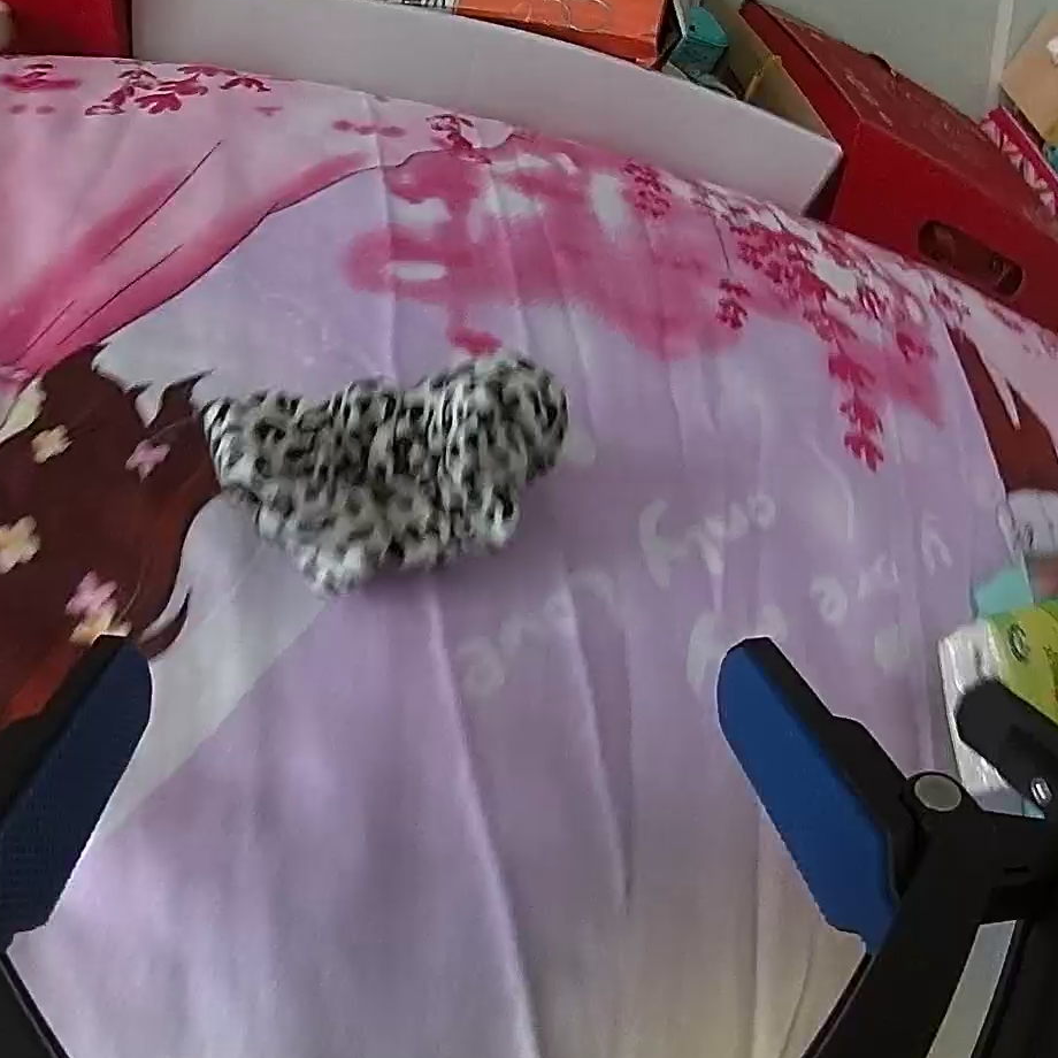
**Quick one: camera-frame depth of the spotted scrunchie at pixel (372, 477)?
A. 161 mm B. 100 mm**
A

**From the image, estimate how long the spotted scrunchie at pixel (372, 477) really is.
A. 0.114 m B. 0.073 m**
B

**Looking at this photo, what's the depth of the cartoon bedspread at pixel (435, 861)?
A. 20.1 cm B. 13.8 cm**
B

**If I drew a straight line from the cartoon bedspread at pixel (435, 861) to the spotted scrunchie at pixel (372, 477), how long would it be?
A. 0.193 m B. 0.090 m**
B

